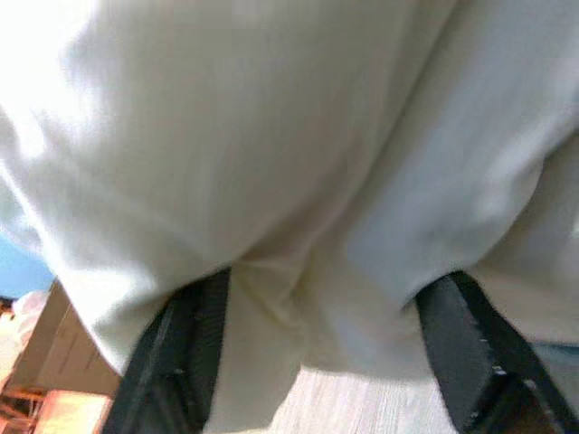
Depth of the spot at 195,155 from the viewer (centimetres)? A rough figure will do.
6 centimetres.

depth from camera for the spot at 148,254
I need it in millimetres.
75 millimetres.

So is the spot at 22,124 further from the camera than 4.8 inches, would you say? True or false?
False.

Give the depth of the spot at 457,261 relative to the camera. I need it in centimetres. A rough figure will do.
9 centimetres.

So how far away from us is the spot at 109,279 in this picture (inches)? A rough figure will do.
3 inches.

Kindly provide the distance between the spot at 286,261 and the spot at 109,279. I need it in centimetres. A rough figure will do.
4 centimetres.

